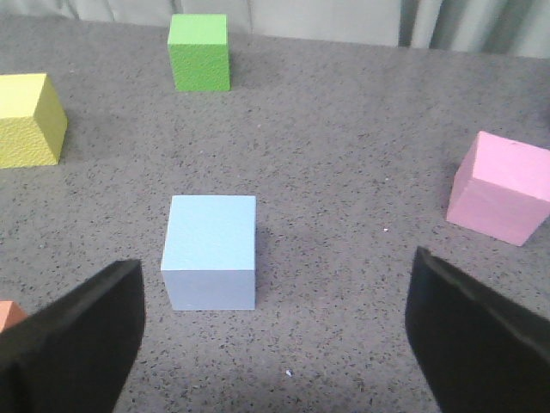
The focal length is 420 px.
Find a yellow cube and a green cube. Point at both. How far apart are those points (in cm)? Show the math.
Yellow cube: pixel (33, 120), depth: about 35.6 cm
Green cube: pixel (198, 38), depth: about 44.1 cm
Difference across the image: about 15.7 cm
Depth difference = 44.1 - 35.6 = 8.5 cm
Straight-line distance = sqrt(difference across the image^2 + depth difference^2) = sqrt(15.7^2 + 8.5^2) = 17.9 cm
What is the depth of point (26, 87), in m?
0.376
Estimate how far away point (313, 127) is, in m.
0.448
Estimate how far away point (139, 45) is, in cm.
53.6
